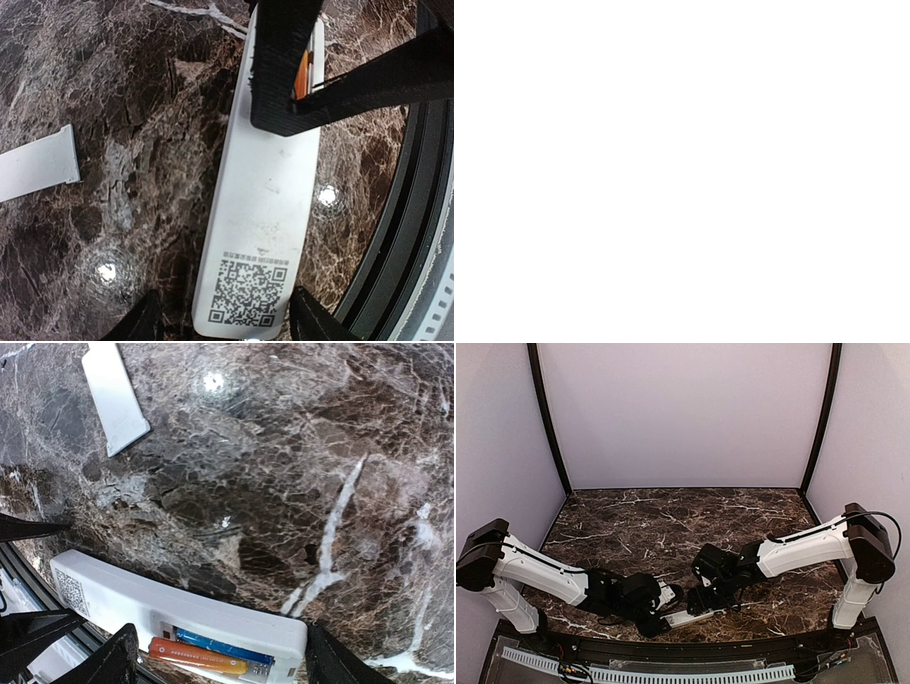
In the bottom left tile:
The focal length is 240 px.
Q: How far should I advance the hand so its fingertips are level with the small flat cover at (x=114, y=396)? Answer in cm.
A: 5.0 cm
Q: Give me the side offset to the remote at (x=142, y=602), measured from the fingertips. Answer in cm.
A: left 3.5 cm
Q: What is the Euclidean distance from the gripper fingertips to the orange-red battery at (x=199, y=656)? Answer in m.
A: 0.013 m
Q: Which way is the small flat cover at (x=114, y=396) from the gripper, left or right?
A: left
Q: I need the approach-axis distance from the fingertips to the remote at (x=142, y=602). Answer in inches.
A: 0.4 in
